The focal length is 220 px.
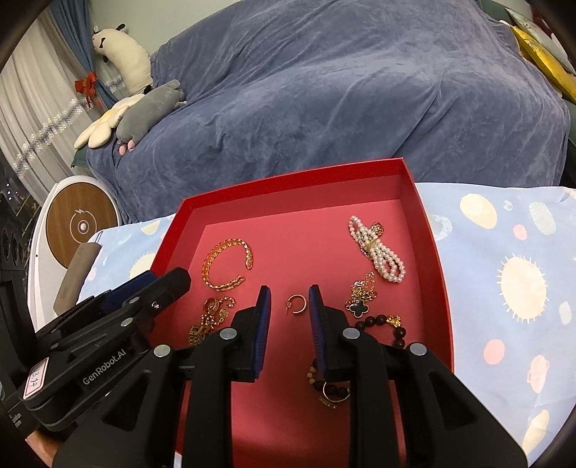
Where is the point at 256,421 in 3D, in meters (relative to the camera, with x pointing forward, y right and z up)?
(0.120, -0.024, -0.139)

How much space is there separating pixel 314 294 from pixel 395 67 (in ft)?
2.29

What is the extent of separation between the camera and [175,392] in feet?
0.18

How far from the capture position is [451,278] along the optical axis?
0.456 ft

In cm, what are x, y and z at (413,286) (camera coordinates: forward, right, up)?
(14.5, 9.5, -4.0)

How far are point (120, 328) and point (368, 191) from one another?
0.693ft

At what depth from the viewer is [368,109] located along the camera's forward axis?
0.49 m

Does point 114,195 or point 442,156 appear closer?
point 442,156

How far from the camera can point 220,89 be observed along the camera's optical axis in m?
0.83

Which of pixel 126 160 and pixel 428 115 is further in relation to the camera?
pixel 126 160

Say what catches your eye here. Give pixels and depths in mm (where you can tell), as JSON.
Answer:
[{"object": "clover pendant", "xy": [358, 306], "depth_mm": 152}, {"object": "small gold hoop earring", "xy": [298, 304]}, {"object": "dark bead bracelet", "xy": [381, 322]}]

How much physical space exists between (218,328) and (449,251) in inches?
8.38

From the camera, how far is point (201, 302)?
20.2cm

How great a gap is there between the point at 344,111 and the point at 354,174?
433 millimetres

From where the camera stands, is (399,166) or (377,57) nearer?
(399,166)

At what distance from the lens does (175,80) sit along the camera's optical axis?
0.87 metres

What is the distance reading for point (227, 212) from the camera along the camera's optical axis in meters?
0.25

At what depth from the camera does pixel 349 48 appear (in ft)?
2.01
